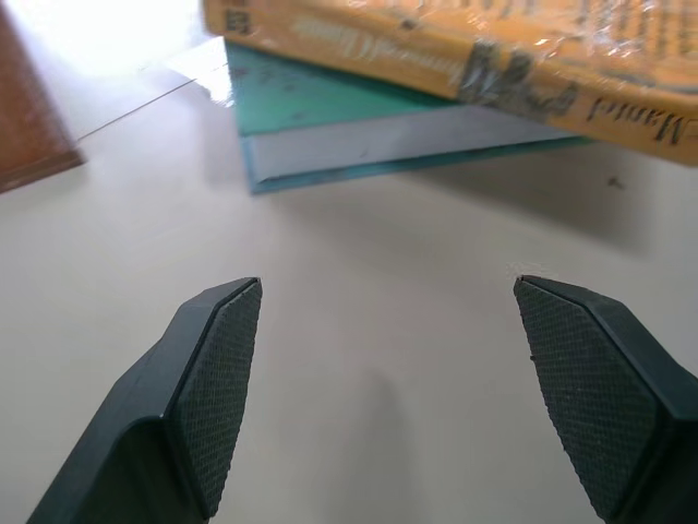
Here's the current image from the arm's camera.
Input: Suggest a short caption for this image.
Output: Open gripper facing stacked books
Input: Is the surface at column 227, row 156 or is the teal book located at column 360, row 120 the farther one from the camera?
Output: surface at column 227, row 156
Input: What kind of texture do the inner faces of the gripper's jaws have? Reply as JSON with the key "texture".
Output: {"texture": "fine grid-like bumps"}
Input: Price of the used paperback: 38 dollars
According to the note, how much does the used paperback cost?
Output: The used paperback costs 38 dollars.
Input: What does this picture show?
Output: A robot gripper's two dark jaws are open over a pale, smooth surface, with a worn orange book lying across a green one just beyond them.
